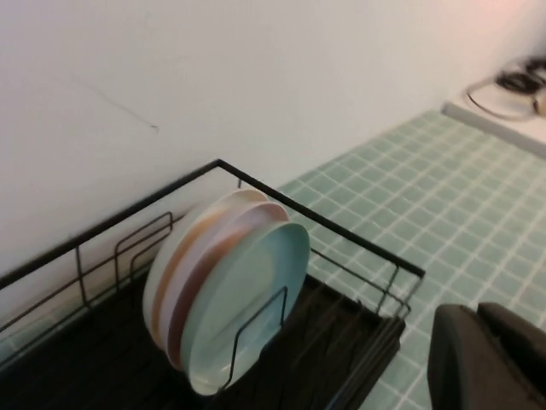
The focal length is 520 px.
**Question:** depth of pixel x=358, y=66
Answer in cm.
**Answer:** Approx. 83.0 cm

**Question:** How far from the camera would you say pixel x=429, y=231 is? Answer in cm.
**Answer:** Approx. 81.6 cm

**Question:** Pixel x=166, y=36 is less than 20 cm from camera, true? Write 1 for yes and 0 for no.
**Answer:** 0

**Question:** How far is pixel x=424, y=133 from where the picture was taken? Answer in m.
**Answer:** Approx. 1.096 m

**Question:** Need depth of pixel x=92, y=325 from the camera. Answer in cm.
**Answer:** Approx. 58.9 cm

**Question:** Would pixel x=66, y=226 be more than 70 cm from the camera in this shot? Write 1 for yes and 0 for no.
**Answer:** 0

